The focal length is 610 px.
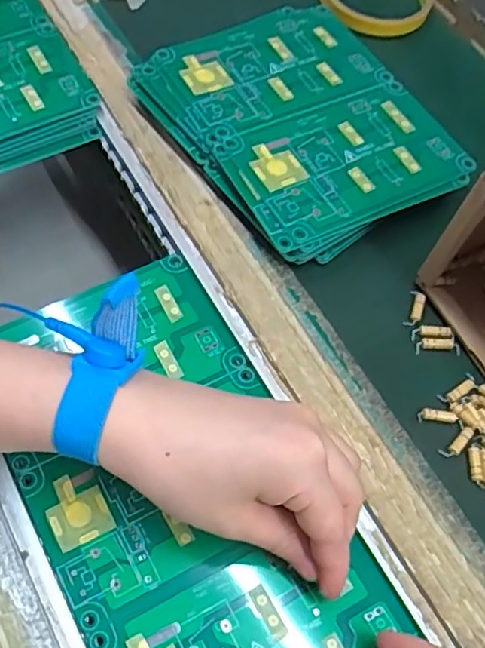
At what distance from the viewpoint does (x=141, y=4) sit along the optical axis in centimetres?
46.5

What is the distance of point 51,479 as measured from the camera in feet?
0.959

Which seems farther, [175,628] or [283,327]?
[283,327]

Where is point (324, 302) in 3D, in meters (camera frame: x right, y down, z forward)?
(0.046, -0.011, 0.347)

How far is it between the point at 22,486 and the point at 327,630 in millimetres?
163

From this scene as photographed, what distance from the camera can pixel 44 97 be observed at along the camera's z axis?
0.402 metres

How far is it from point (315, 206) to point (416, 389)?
0.116 metres

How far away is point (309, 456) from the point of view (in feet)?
0.767

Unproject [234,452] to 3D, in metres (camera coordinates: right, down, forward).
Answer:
(-0.003, 0.050, 0.232)

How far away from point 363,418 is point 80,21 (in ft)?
1.109

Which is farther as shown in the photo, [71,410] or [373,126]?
[373,126]

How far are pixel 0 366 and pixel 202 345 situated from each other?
12.0 centimetres

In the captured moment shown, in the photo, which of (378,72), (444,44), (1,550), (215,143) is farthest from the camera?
(444,44)

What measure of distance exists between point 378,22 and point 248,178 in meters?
0.200

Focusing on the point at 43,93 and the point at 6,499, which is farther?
the point at 43,93

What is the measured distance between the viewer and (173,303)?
1.146ft

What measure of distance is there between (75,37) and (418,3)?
25.5 cm

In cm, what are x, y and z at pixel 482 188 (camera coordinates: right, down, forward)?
(11.0, -6.1, 29.7)

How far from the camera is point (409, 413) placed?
31.8 cm

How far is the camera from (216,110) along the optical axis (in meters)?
0.381

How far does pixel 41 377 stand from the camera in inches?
9.50

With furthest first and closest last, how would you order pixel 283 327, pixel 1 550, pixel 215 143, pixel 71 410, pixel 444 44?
pixel 444 44 → pixel 215 143 → pixel 283 327 → pixel 1 550 → pixel 71 410

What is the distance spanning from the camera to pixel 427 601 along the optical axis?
0.276 metres
